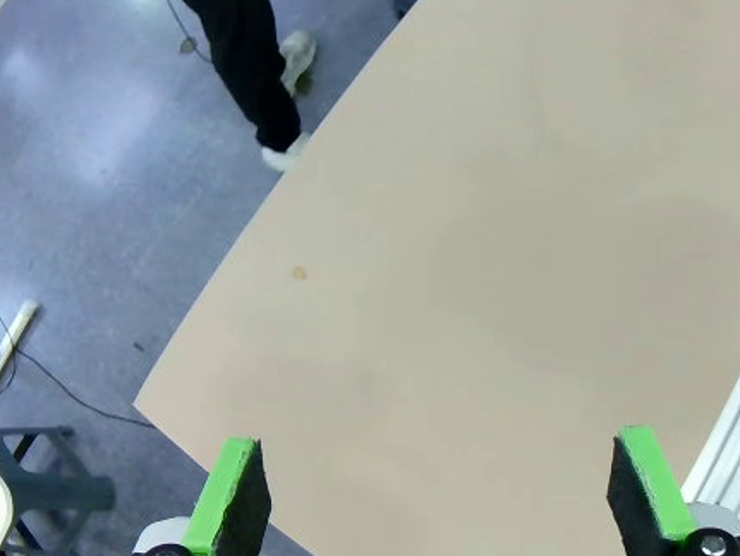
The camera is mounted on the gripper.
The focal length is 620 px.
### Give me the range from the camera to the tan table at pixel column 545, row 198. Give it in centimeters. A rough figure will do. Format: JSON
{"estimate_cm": 70}

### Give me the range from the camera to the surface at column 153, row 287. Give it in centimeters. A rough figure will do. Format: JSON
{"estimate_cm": 187}

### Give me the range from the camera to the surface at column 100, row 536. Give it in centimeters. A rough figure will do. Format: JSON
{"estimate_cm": 168}

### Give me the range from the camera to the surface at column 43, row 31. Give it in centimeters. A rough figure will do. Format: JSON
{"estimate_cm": 252}

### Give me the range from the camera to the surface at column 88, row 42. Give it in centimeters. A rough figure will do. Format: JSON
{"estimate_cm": 237}

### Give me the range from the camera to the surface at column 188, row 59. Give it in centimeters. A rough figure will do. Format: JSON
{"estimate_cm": 215}

